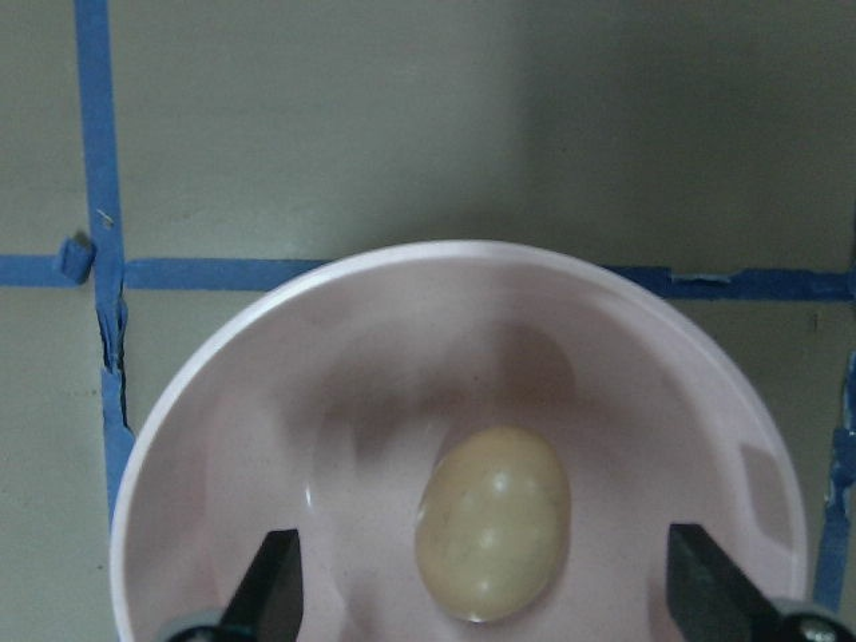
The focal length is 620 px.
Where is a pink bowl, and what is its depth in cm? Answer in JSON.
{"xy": [313, 415], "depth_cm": 18.6}
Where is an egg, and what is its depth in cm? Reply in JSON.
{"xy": [495, 507], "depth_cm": 16.6}
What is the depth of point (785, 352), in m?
0.196
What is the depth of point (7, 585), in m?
0.208
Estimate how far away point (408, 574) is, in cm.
19.9
